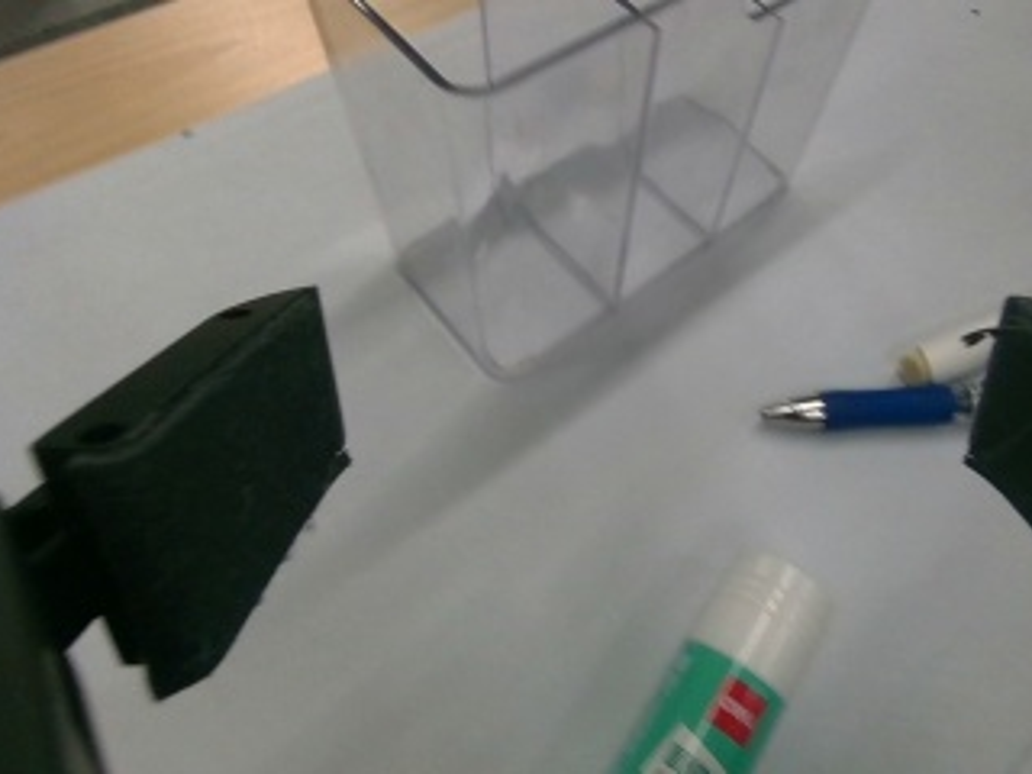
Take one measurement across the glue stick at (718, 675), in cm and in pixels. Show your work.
Physical size ≈ 2.5 cm
Opposite edges: (678, 654), (783, 711)
Apparent size = √((783 - 678)² + (711 - 654)²) = 119 px
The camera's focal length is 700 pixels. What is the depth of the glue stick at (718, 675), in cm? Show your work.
Distance from the camera = focal length · physical size / apparent size = 700 · 2.5 / 119 = 14.7 cm
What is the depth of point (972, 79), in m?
0.28
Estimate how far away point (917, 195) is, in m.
0.25
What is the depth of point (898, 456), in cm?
19.9
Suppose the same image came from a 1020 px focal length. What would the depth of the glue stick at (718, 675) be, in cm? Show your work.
Distance from the camera = focal length · physical size / apparent size = 1020 · 2.5 / 119 = 21.4 cm
